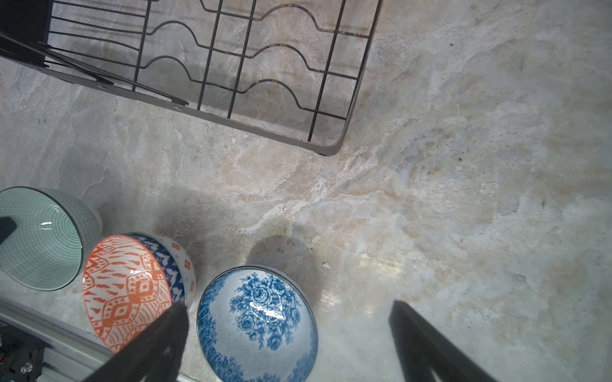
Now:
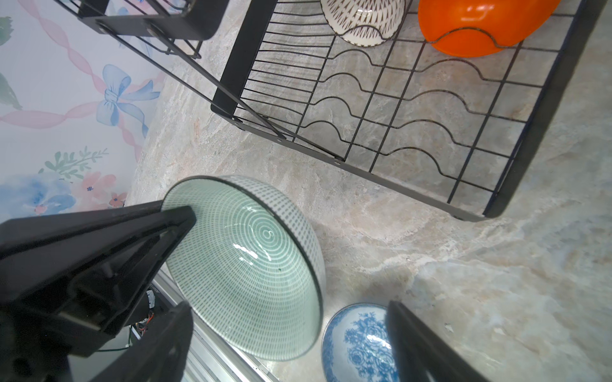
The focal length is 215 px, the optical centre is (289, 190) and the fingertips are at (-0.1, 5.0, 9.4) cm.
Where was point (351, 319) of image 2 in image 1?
[233, 286]
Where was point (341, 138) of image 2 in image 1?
[191, 78]
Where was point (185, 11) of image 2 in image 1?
out of view
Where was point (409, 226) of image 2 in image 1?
[282, 173]
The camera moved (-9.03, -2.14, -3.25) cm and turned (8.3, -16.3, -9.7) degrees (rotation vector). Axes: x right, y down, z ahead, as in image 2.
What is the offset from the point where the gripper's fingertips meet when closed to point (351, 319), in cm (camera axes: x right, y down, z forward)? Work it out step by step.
Same point in image 1: (233, 286)
Lens distortion: small
Corrected for the turn = (233, 286) rotated by (-8.3, 16.3, 9.7) degrees = (275, 315)
Parallax in x = 275 − 351 = -76 px
Pixels from centre = 275 − 289 = -14 px
Depth = (focal length × move right − pixels from centre × move ahead) ÷ parallax = (215 × (-9.03) − (-14) × (-3.25)) ÷ (-76) = (-1941.45 − 45.5) ÷ (-76) = -1986.95 ÷ (-76) = 26.1 cm
Right of the camera ≈ 7.6 cm
Down from the camera ≈ 14.7 cm
Offset = (right, down, depth) − fingertips = (7.6, 14.7, 26.1) − (-0.1, 5.0, 9.4) = (7.7, 9.7, 16.7) cm
Would closing now pinch that exact spot? no
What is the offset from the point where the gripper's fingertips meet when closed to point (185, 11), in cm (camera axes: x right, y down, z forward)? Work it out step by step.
Same point in image 1: out of view, so can't triangulate
Estimated depth ≈ 11.4 cm
Right of the camera ≈ -5.5 cm
Down from the camera ≈ -9.0 cm
Offset = (right, down, depth) − fingertips = (-5.5, -9.0, 11.4) − (-0.1, 5.0, 9.4) = (-5.4, -14.0, 2.0) cm
Would closing now pinch that exact spot? no
